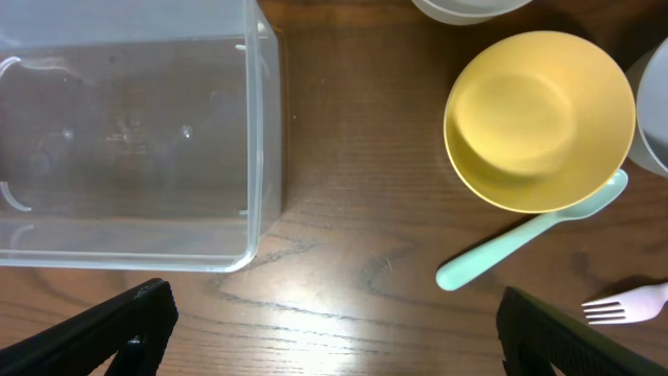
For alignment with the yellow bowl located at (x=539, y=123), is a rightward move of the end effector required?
yes
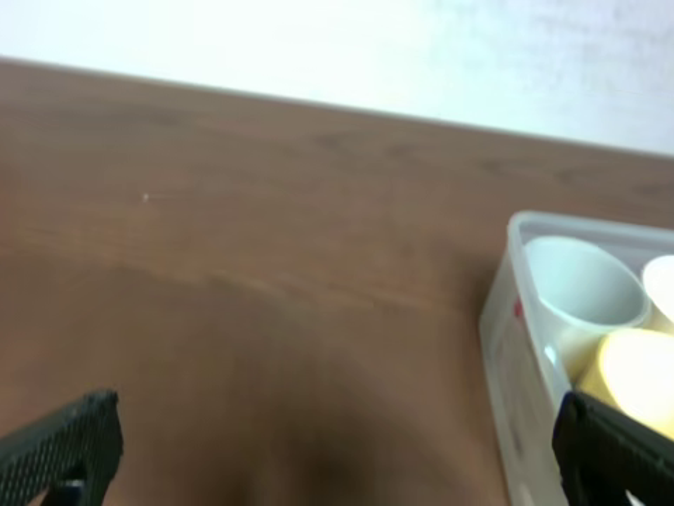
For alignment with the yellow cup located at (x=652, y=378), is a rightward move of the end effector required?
yes
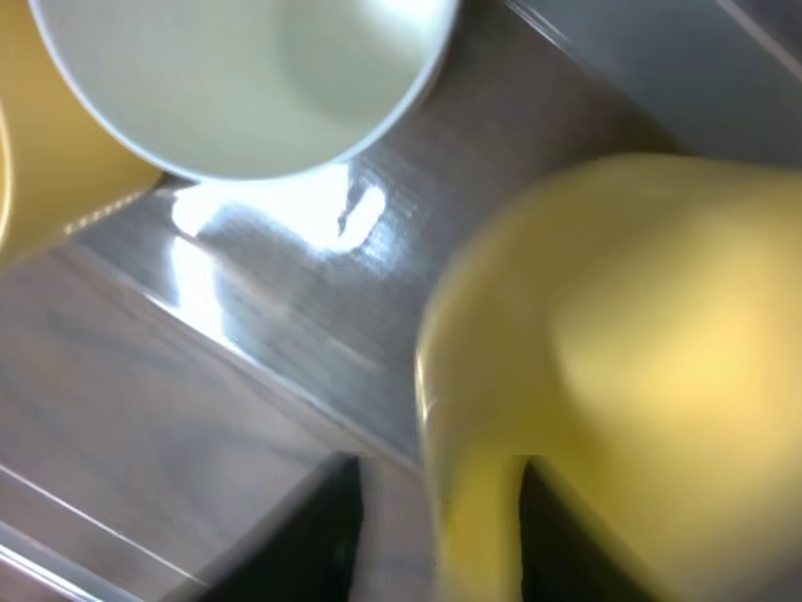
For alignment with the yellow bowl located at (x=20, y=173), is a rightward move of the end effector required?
no
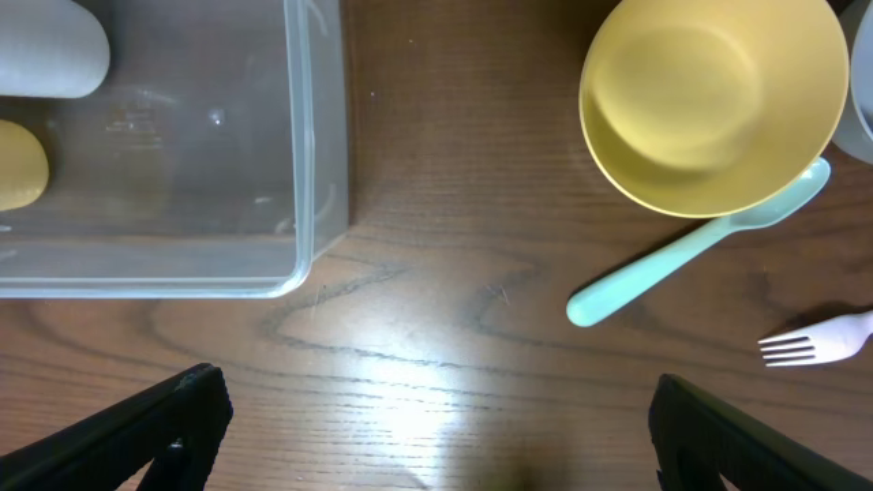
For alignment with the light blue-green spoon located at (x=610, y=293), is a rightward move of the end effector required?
yes
